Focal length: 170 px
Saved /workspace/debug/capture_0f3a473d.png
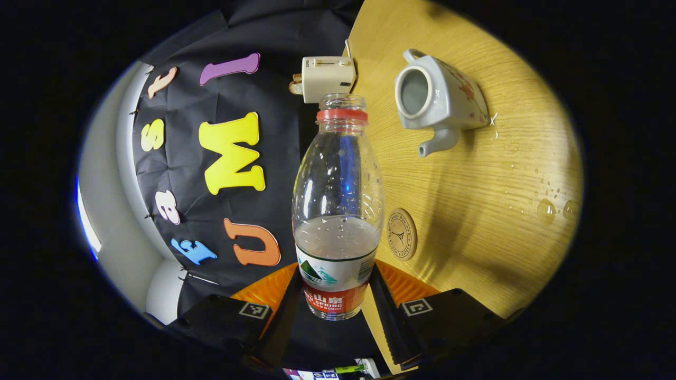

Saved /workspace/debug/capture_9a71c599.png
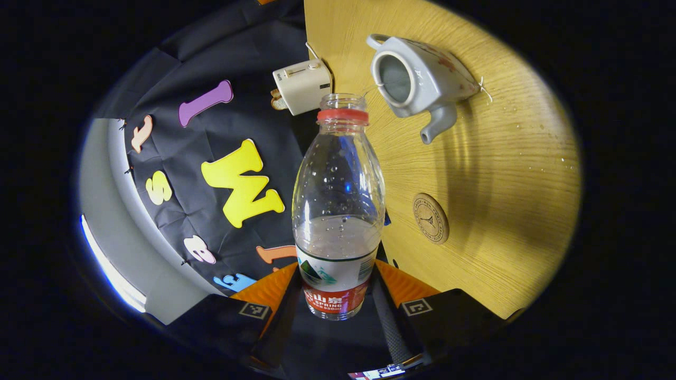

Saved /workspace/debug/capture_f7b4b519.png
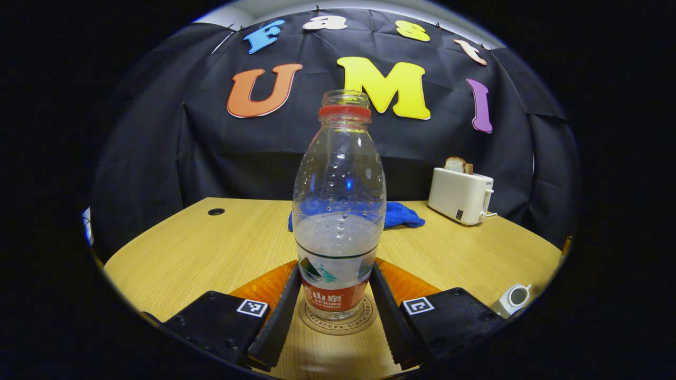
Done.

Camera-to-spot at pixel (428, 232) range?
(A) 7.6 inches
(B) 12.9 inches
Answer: B
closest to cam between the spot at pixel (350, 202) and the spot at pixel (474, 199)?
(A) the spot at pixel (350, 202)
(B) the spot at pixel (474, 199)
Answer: A
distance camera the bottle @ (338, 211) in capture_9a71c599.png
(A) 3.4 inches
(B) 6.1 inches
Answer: A
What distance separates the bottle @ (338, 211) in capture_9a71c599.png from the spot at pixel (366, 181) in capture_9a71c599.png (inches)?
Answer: 0.9 inches
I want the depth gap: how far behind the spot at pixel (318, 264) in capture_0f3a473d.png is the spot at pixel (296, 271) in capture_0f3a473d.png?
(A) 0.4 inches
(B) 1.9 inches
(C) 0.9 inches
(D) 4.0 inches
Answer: C
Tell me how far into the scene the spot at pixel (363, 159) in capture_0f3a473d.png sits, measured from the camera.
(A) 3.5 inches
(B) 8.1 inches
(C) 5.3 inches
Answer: A
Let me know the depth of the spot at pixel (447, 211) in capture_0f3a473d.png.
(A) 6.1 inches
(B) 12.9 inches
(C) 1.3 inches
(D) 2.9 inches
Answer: A
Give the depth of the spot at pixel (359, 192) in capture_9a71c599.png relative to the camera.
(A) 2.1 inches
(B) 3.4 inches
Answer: B
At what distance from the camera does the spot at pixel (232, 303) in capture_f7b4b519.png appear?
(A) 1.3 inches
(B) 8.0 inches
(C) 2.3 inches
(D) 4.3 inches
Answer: C
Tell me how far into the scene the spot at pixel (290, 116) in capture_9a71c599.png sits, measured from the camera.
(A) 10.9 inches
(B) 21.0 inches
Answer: B
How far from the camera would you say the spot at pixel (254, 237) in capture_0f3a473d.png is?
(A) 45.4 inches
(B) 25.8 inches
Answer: B
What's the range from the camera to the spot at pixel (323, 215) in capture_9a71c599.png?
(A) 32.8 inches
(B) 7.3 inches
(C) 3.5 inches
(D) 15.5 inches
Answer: C
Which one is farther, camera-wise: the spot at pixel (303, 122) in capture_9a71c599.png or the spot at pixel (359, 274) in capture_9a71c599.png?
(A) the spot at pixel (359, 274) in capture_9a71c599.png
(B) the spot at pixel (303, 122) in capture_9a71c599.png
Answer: B
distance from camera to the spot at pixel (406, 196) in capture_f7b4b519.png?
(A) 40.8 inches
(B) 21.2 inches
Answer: B
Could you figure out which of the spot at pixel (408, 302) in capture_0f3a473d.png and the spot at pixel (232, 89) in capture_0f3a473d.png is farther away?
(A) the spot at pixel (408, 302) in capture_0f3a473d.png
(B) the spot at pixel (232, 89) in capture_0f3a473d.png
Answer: B
